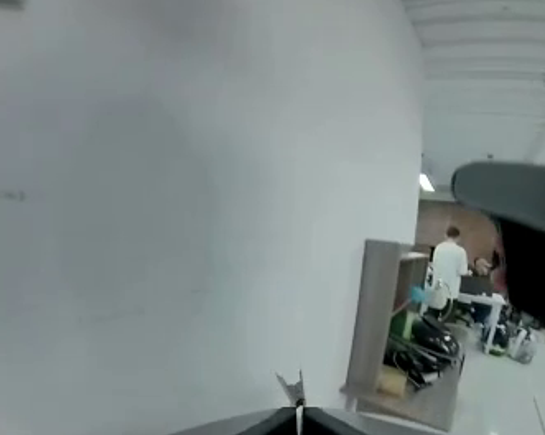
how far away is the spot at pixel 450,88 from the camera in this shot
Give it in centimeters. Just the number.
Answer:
197.1
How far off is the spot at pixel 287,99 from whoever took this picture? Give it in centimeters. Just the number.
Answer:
52.4
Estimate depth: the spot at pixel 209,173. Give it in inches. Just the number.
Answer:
15.5
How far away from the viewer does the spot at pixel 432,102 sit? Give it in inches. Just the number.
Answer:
89.9
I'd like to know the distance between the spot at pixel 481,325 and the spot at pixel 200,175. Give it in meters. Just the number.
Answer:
3.953
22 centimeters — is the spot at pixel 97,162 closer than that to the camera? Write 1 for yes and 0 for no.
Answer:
0
